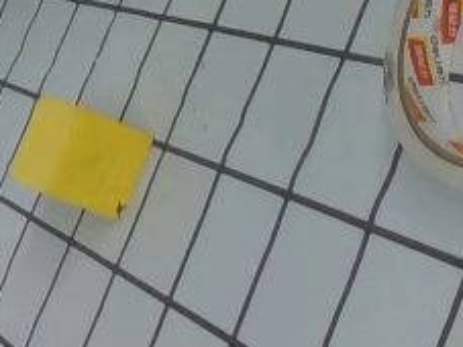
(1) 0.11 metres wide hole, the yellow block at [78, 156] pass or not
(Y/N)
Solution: Y
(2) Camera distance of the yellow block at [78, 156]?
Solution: Roughly 46 centimetres from the viewpoint.
